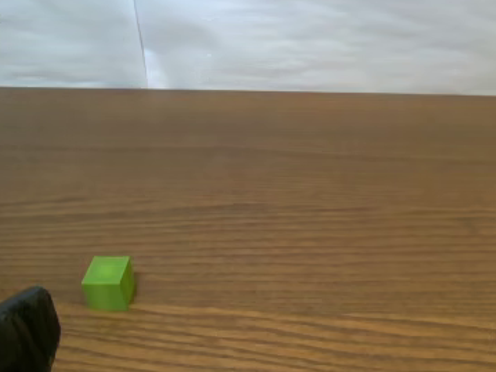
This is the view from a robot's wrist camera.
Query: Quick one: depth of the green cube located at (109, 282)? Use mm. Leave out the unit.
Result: 307
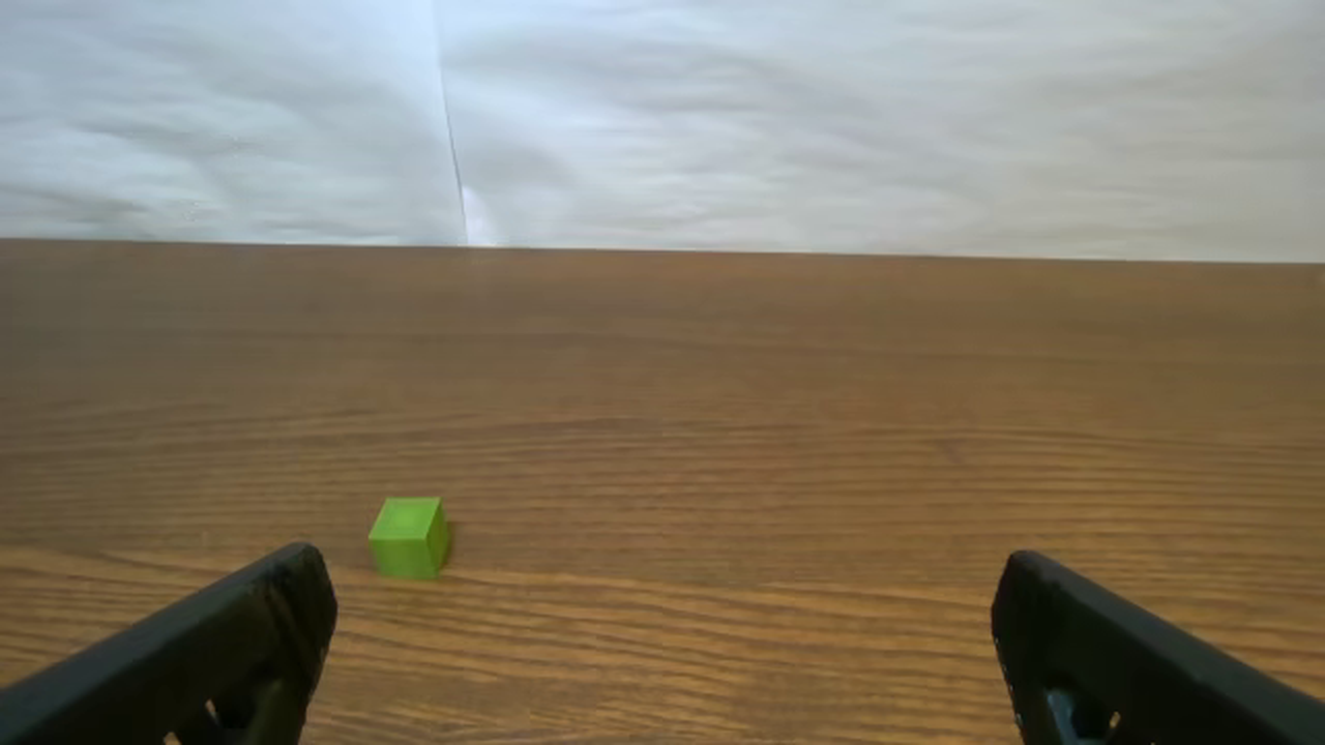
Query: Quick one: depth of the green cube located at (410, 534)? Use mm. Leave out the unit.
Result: 308
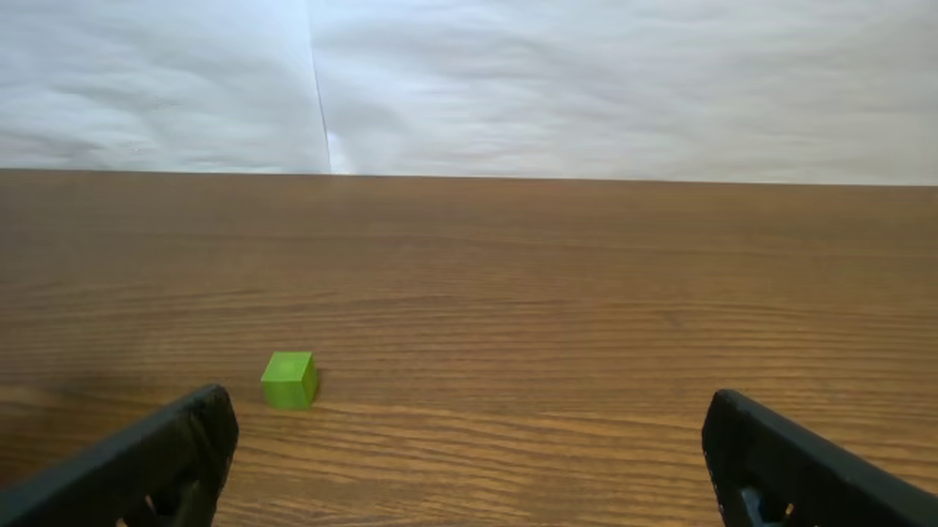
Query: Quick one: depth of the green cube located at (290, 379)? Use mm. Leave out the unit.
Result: 307
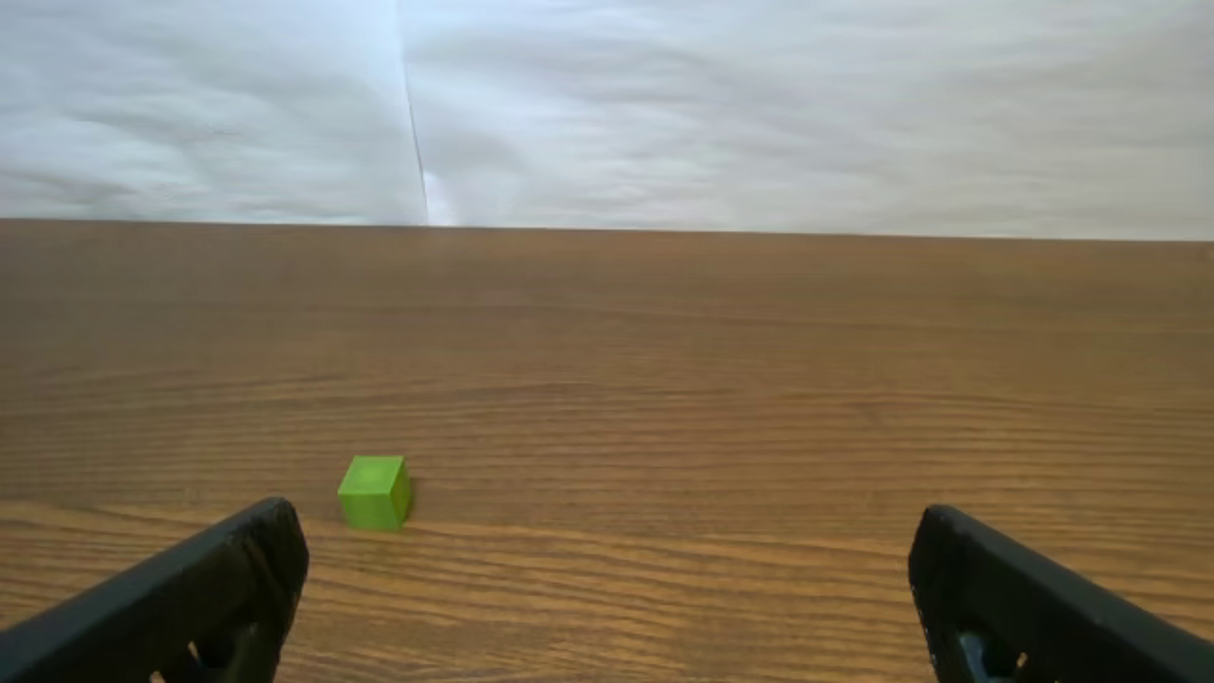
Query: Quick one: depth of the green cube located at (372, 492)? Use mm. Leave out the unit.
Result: 306
